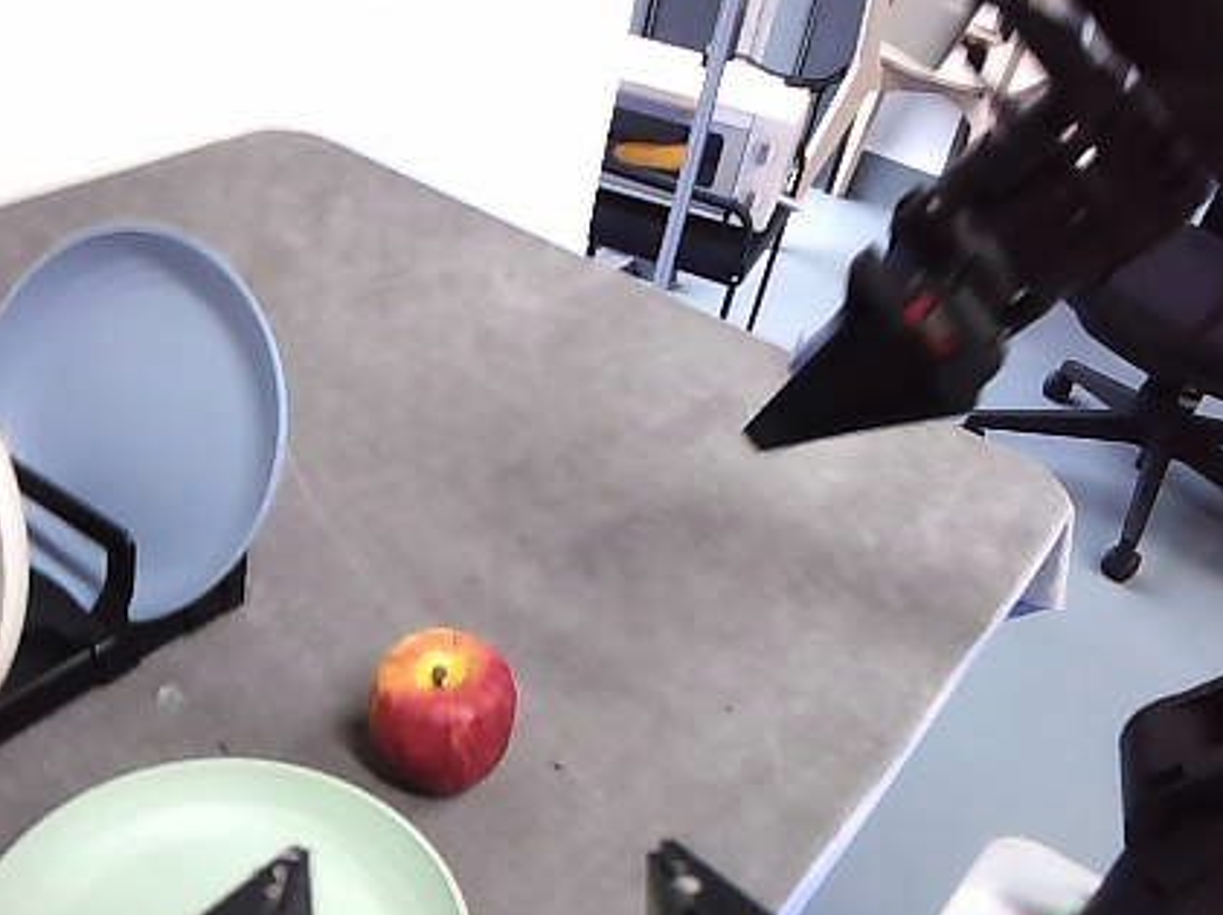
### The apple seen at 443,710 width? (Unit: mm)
69

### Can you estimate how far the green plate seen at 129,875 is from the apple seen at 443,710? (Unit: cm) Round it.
15

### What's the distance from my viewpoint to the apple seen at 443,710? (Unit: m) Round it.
0.59

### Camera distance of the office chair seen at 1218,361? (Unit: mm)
2196

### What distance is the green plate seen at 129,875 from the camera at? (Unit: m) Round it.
0.57

